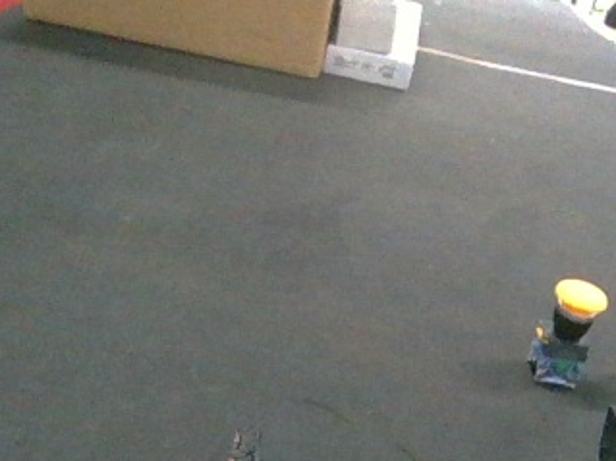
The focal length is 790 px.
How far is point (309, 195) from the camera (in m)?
0.827
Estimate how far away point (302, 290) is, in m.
0.658
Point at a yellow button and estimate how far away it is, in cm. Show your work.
Location: (580, 298)
Edge pixels: (557, 298), (607, 298)
Size in pixels = 607 - 557 = 50 px
Real size ≈ 3.8 cm
Distance from the camera = focal length * real size / size in pixels = 790 * 3.8 / 50 = 60.0 cm
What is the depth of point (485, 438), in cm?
53.0
